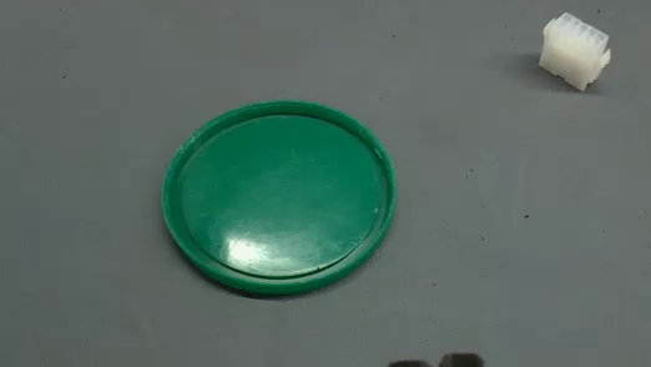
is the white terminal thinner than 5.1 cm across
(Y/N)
Y
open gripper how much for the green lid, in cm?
about 8.7 cm
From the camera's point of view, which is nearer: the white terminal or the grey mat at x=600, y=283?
the grey mat
